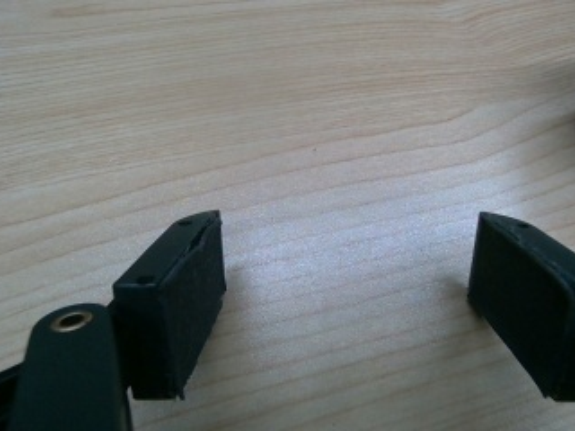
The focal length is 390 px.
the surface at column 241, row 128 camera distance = 0.14m
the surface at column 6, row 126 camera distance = 0.14m
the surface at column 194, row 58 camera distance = 0.16m
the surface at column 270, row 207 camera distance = 0.12m
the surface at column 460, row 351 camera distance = 0.10m
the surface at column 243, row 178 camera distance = 0.13m
